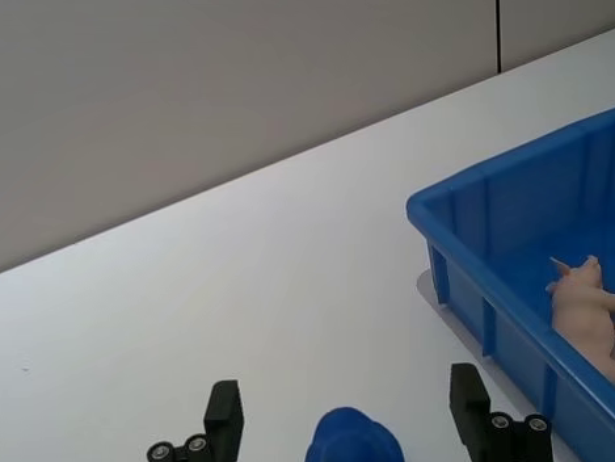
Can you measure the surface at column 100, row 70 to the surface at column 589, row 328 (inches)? 15.0
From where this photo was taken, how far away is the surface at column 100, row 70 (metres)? 0.407
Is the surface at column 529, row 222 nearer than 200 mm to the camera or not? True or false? False.
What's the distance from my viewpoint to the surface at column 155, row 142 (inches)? 17.8
